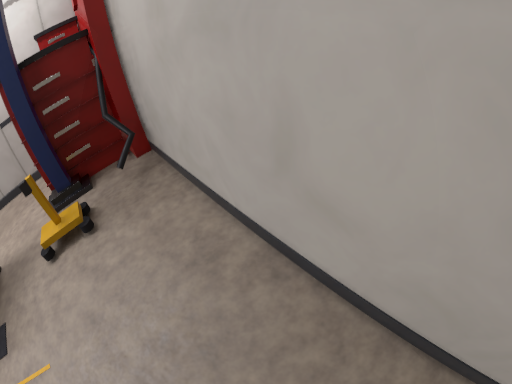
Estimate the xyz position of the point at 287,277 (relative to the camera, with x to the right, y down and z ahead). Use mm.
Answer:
(153, 414, 1072)

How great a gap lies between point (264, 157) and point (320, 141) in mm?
287

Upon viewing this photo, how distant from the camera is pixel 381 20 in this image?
0.992ft

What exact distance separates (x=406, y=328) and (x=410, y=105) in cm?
82.8

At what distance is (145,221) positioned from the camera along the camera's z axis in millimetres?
1513

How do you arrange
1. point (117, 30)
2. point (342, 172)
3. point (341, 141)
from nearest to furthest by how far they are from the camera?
point (341, 141), point (342, 172), point (117, 30)

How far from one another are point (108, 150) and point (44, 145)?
77.4 cm

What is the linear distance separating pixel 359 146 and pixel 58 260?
6.724ft

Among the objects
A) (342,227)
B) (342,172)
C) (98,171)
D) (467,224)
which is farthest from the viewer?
(98,171)

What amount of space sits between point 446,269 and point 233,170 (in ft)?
3.128

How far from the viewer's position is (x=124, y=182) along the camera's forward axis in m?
1.959

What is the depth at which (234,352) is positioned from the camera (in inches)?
32.25

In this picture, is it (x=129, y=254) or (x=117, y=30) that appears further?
(x=117, y=30)

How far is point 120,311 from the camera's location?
995 millimetres

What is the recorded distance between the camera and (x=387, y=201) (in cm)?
52.7

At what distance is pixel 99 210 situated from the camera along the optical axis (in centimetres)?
169.3

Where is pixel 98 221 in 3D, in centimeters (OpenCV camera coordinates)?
(-127.7, 23.9, 158.4)

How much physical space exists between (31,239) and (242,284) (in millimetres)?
2213

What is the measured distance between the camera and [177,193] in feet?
5.586

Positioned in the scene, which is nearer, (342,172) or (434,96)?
(434,96)

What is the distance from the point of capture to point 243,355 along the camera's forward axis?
806 mm

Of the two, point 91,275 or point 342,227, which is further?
point 91,275

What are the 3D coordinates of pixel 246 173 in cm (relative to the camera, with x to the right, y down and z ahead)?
(-4.2, -8.2, 102.6)
